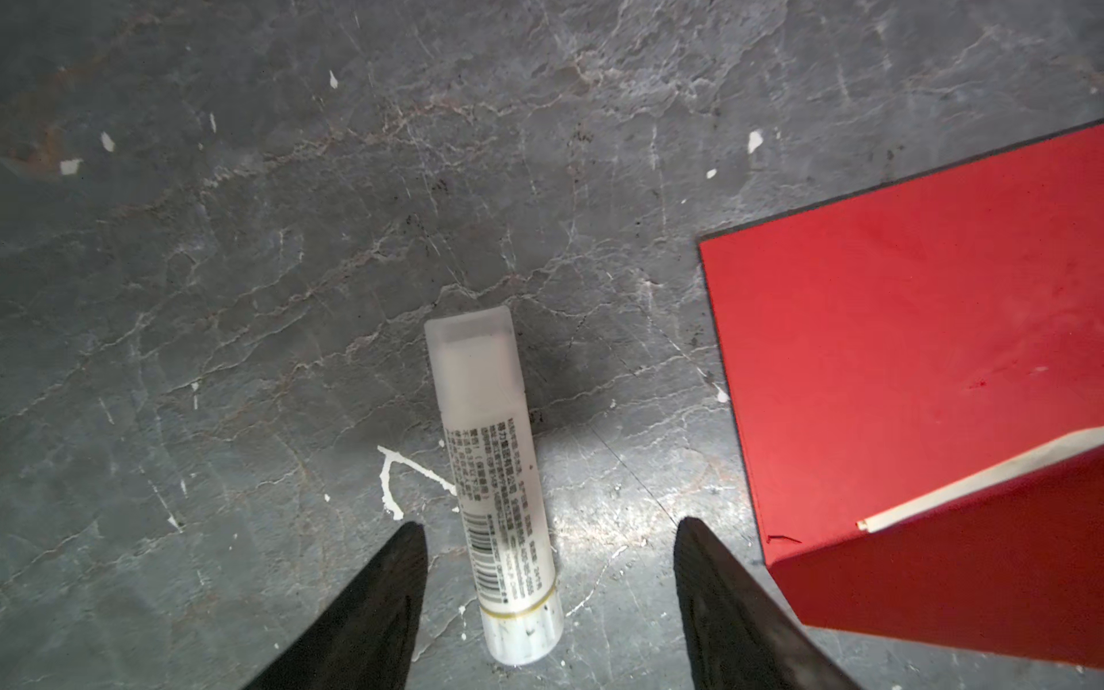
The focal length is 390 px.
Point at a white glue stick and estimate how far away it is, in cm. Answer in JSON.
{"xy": [473, 346], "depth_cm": 10.5}
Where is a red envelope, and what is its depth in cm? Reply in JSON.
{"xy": [910, 305], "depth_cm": 12.8}
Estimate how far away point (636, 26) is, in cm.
11.9
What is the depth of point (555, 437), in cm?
13.2
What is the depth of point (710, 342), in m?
0.129
